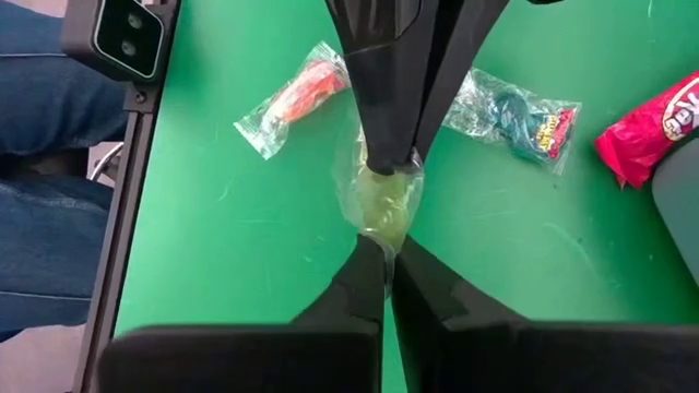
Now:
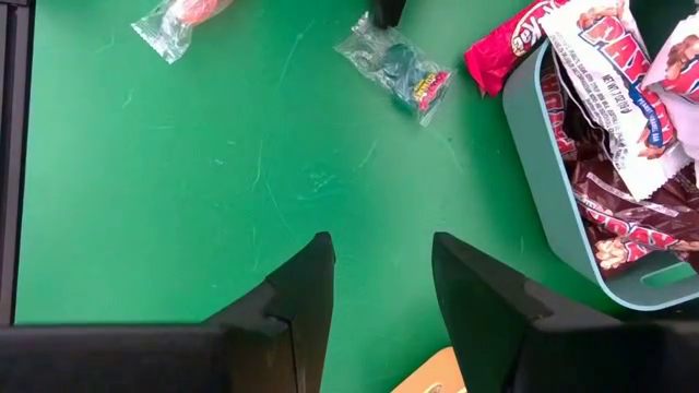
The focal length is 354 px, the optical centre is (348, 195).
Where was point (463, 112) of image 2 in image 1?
[596, 207]
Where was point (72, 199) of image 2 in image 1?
[164, 291]
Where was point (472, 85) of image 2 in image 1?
[606, 173]
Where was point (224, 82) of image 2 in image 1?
[317, 176]
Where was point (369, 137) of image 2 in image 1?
[476, 235]
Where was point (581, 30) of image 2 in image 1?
out of view
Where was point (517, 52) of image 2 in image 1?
[672, 137]
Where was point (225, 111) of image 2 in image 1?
[316, 206]
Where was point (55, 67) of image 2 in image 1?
[166, 164]
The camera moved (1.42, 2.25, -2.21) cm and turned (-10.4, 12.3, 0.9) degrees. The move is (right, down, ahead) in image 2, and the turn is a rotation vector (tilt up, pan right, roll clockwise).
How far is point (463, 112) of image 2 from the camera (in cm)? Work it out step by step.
Match in image 1: (596, 207)
Lens distortion: small
Corrected for the turn = (596, 207) rotated by (10.4, -12.3, -0.9) degrees = (498, 141)
Parallax in x = 498 - 463 = 35 px
Pixels from centre = 498 - 348 = 150 px
Depth = (focal length * move right - pixels from centre * move ahead) / parallax = (354 * 1.42 - 150 * (-2.21)) / 35 = (502.68 - (-331.5)) / 35 = 834.18 / 35 = 23.8 cm
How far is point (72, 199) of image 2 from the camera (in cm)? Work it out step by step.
Match in image 1: (164, 291)
Lens distortion: small
Corrected for the turn = (164, 291) rotated by (10.4, -12.3, -0.9) degrees = (64, 237)
Parallax in y = 237 - 199 = 38 px
Pixels from centre = 237 - 195 = 42 px
Depth = (focal length * move down - pixels from centre * move ahead) / parallax = (354 * 2.25 - 42 * (-2.21)) / 38 = (796.5 - (-92.82)) / 38 = 889.32 / 38 = 23.4 cm
